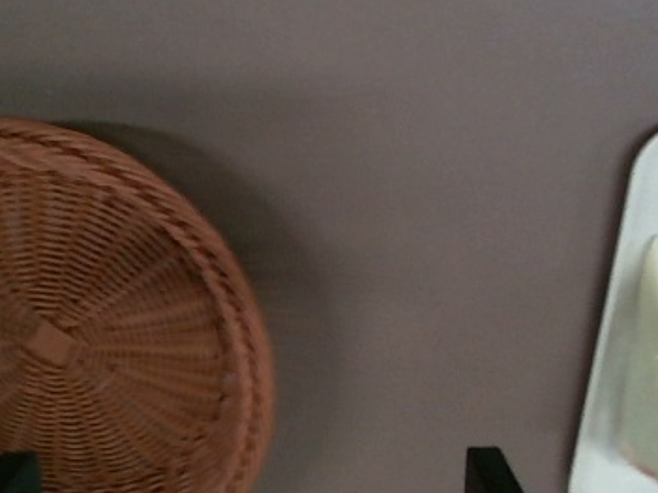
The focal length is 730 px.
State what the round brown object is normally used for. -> It is normally used for holding items such as bread or fruit.
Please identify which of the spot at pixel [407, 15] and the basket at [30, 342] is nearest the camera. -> The spot at pixel [407, 15]
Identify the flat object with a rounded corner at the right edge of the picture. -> It is a white tray or plate, only partly in view.
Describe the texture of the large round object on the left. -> Woven strands radiating from the center
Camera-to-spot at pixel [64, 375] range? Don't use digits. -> Eighteen inches
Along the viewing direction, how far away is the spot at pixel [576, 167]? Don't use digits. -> Sixteen inches
